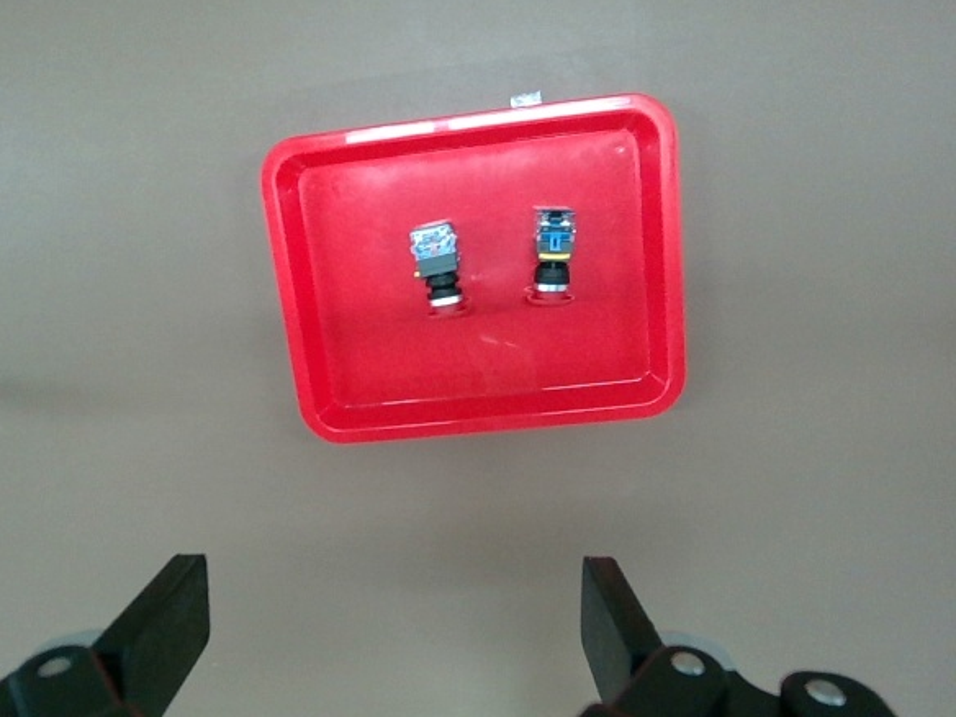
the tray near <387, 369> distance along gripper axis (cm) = 41.3
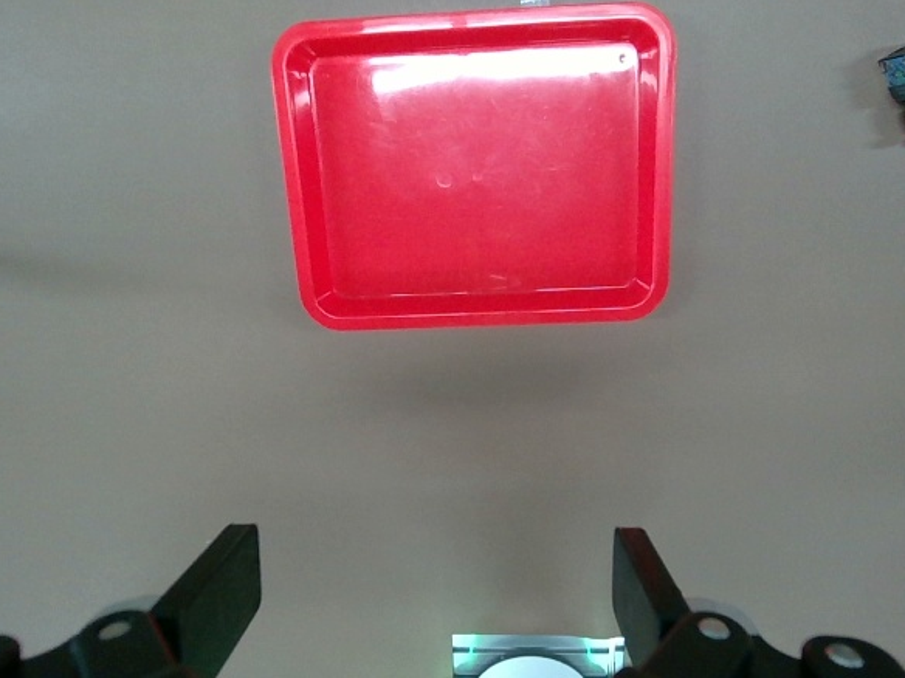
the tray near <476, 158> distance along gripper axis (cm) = 38.9
